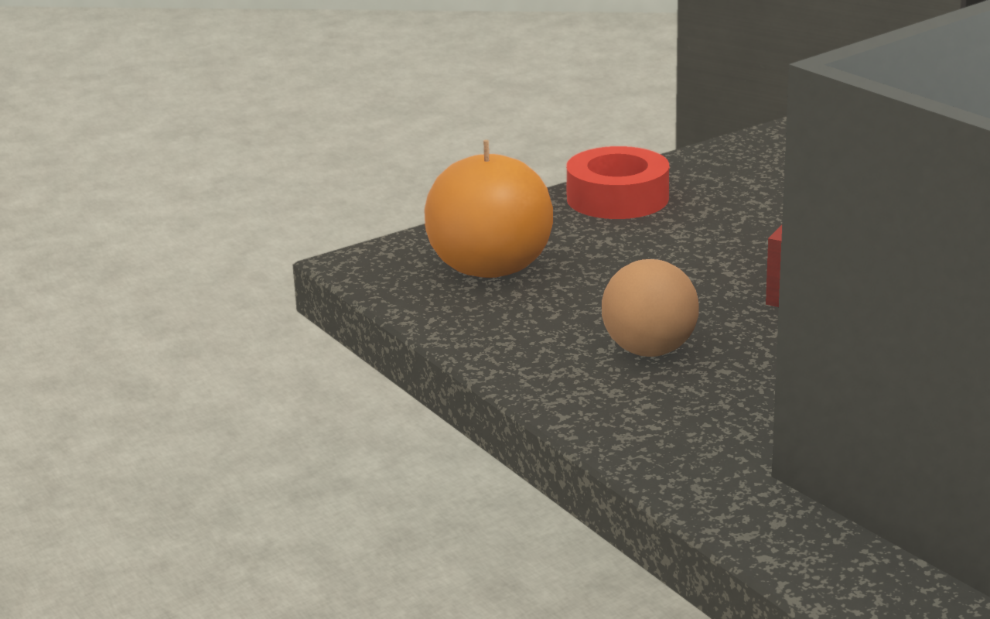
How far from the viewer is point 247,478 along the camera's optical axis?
2.377m

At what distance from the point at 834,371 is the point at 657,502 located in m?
0.087

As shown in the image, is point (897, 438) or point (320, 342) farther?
point (320, 342)

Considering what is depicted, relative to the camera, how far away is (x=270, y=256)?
117.48 inches

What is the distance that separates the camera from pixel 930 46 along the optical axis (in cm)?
68.7

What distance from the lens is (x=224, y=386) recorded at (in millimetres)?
2599

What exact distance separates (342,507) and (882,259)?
67.53 inches

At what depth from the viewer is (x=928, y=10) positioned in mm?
1887

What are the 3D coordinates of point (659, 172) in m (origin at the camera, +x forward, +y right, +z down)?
(0.962, 0.085, -0.071)

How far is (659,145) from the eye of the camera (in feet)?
11.039

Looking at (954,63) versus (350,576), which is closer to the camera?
(954,63)

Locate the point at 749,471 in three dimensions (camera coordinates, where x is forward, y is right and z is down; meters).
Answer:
(0.734, 0.100, 0.064)

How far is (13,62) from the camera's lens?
389.6 cm

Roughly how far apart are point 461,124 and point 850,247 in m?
2.855

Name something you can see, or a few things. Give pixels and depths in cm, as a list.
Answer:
- ball (650, 307): 79.6 cm

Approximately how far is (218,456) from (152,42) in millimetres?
1773

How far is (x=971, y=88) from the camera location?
0.711m

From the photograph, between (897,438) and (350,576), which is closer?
(897,438)
